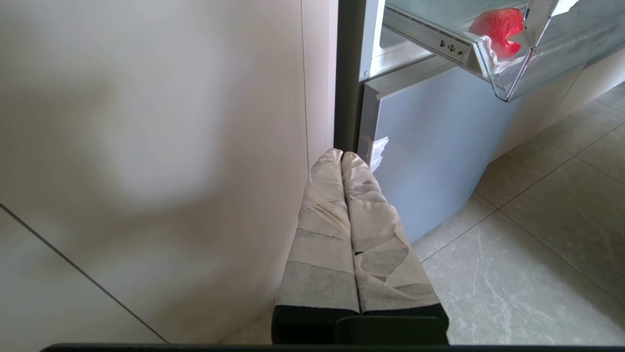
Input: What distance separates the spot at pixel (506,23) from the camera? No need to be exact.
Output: 44 centimeters.
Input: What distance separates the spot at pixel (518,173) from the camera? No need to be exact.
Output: 143 centimeters.
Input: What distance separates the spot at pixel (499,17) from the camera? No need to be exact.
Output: 44 centimeters.
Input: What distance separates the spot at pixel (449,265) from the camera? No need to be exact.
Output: 115 centimeters.
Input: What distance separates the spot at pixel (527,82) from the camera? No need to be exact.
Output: 43 centimeters.
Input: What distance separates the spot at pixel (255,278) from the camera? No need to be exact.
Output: 84 centimeters.
